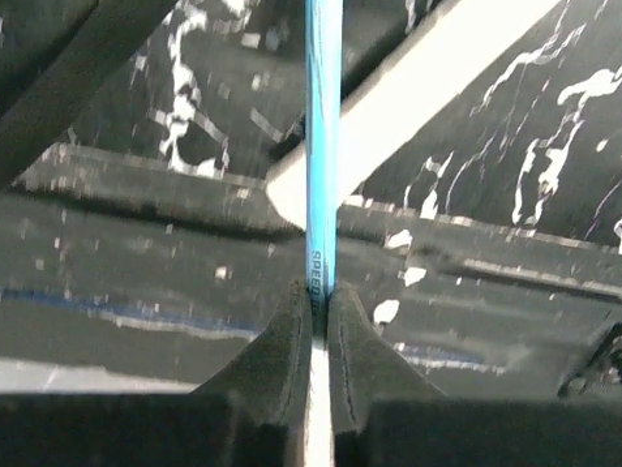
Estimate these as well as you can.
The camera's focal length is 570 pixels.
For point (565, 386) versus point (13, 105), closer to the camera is point (13, 105).
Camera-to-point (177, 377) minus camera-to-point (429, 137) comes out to 0.108 m.
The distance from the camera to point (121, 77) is 0.215 m.
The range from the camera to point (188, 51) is 0.208 m.
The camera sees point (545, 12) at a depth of 0.179 m.
